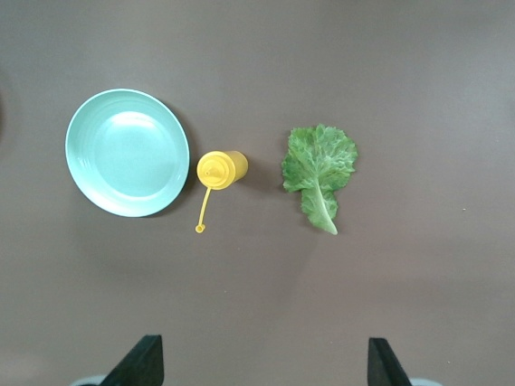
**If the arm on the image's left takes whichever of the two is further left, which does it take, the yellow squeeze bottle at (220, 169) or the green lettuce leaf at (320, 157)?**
The yellow squeeze bottle

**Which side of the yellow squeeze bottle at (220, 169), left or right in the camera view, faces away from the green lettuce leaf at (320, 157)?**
Left

